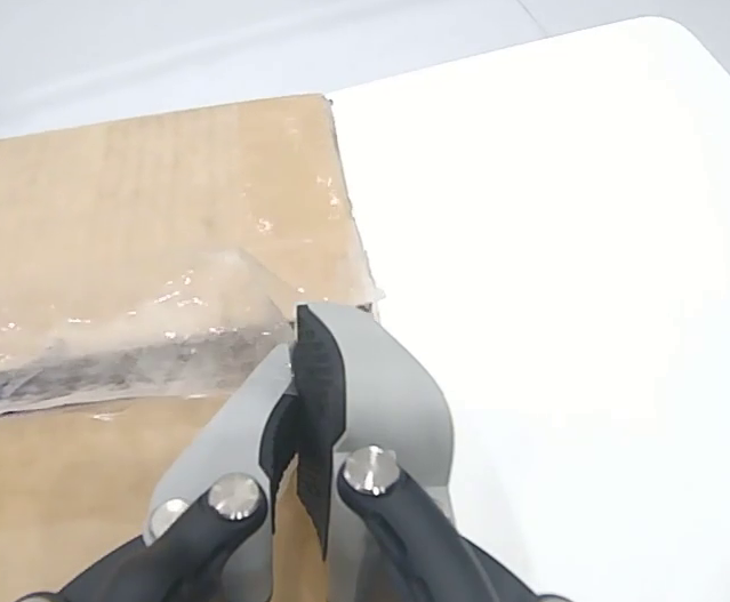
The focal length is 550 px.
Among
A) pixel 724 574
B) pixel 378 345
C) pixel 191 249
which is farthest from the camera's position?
pixel 724 574

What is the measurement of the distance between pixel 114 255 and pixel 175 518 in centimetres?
10.6

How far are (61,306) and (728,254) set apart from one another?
41.0 centimetres

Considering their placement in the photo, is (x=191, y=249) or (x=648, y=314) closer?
(x=191, y=249)

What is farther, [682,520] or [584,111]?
[584,111]

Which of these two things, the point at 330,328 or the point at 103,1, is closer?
the point at 330,328

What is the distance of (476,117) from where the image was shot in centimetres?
44.2

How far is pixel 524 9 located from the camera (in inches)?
59.67

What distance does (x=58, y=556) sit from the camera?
0.398 feet

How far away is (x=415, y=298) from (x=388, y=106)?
0.173 metres

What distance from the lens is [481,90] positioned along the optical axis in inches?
17.98

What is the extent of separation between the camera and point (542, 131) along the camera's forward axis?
0.437 meters

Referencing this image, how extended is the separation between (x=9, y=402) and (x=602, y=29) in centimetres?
53.7

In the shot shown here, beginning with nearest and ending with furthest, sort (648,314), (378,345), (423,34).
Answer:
(378,345) < (648,314) < (423,34)

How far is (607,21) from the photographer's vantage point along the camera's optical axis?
1502mm

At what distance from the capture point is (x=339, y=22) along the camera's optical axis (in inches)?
57.77

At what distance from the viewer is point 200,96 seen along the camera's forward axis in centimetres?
131.9

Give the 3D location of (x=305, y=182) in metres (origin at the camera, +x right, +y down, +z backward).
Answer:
(-0.021, -0.035, -0.180)

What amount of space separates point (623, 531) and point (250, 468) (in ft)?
0.912

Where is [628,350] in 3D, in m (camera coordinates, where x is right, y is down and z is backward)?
(0.160, 0.036, -0.350)

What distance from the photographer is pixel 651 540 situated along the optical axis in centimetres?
29.5

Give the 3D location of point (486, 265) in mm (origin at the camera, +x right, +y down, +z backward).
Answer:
(77, -15, -376)

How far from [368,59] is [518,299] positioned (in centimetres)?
119.0
